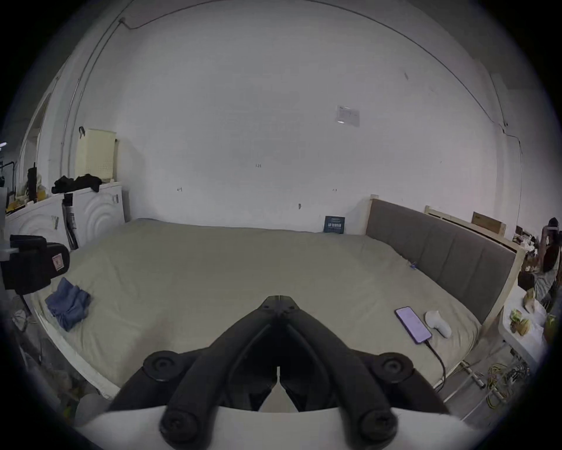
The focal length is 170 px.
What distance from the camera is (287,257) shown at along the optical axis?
31.25 inches

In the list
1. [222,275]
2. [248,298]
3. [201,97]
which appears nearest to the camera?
[248,298]

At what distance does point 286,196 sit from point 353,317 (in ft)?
3.17

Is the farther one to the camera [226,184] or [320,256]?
[226,184]

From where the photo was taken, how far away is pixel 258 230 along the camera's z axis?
3.882ft

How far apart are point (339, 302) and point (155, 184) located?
1.54m

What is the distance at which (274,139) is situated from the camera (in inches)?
44.08

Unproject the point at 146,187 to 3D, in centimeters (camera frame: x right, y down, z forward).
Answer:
(-118.2, -32.9, 112.6)

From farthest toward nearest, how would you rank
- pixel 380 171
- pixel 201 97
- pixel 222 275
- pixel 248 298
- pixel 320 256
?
1. pixel 380 171
2. pixel 201 97
3. pixel 320 256
4. pixel 222 275
5. pixel 248 298

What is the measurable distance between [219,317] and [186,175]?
1.14m

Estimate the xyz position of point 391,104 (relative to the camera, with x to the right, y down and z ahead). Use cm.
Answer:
(103.9, -113.7, 105.2)

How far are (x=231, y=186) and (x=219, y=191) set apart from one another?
10.3 cm

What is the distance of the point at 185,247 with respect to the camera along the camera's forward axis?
772mm

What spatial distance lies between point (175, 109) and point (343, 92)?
4.589 feet

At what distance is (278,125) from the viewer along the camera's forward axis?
3.580 feet

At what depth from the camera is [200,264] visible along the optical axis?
645 millimetres

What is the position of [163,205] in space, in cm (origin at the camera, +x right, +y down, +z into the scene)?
(-100.1, -16.6, 118.0)

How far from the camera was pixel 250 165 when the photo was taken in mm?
1161

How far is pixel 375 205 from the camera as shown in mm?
1164

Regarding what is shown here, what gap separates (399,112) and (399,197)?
0.85 metres

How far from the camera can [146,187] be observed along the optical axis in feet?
3.69

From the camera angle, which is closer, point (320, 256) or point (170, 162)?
point (320, 256)

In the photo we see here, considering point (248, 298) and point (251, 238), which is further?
point (251, 238)
